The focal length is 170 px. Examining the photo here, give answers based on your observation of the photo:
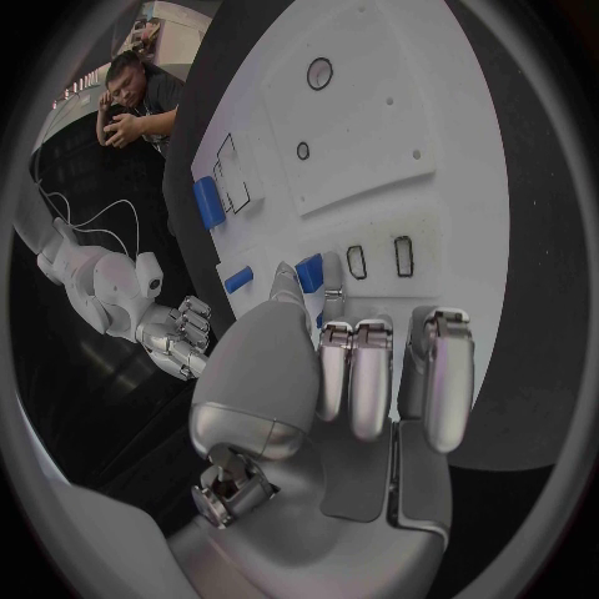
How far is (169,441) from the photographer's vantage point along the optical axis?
0.60 m

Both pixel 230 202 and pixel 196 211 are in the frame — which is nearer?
pixel 230 202

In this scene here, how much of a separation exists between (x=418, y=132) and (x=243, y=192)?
6.28 inches

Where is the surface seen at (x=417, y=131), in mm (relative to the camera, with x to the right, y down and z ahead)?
(67, -78, 67)

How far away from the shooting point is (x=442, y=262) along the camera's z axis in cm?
9.3

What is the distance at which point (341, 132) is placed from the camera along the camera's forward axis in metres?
0.09

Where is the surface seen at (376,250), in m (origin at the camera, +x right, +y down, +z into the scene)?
(0.053, -0.028, 0.114)

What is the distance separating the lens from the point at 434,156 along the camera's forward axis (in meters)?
0.07

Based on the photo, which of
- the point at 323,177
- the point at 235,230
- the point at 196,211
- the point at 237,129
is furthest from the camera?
the point at 196,211

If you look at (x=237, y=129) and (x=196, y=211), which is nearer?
(x=237, y=129)

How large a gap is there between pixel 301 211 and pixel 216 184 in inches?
6.33

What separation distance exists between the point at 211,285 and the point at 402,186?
41.5 cm

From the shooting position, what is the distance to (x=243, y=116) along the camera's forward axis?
14.0 centimetres

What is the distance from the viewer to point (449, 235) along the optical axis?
0.08 meters

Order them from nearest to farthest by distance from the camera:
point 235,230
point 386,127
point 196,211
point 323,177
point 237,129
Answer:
point 386,127 → point 323,177 → point 237,129 → point 235,230 → point 196,211

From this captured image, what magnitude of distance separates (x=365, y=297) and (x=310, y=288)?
5.0 centimetres

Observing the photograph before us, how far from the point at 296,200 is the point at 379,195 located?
70 mm

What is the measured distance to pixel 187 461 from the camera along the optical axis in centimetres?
51.5

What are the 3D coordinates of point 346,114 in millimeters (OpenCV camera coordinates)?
(29, -98, 85)

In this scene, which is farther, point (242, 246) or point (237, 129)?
point (242, 246)

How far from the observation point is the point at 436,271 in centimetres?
9.1

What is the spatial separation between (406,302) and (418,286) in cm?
1.9

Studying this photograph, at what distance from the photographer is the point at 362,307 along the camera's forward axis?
0.486 feet
